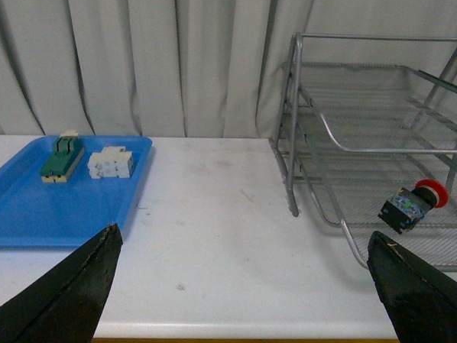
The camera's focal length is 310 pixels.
Must the end effector translate rightward to align with the rack at (296, 128)? Yes or no?
yes

Tell me the sideways distance I'd have to cover to line up with the button at (413, 206).
right by 22.3 centimeters

Is the button at (413, 206) still farther away than 30 centimeters along the line the tool tip is pointing? Yes or no?
no

